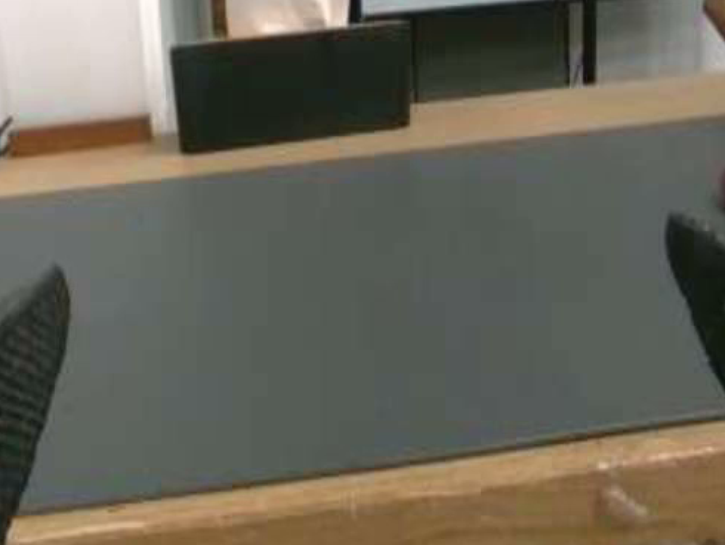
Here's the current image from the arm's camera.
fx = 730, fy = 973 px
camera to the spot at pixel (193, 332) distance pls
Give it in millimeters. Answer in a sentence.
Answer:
The estimated depth of the spot at pixel (193, 332) from the camera is 283mm.
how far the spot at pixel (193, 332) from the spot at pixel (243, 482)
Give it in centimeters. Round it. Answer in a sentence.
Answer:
Measured point to point, the spot at pixel (193, 332) and the spot at pixel (243, 482) are 10cm apart.
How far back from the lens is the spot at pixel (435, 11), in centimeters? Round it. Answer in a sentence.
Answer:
The estimated depth of the spot at pixel (435, 11) from the camera is 247cm.
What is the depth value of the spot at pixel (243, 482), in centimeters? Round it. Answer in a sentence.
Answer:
The range from the camera to the spot at pixel (243, 482) is 19cm.
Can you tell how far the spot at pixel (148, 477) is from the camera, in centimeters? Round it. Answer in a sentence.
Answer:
In camera coordinates, the spot at pixel (148, 477) has a depth of 20cm.
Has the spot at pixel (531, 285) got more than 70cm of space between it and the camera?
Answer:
nope
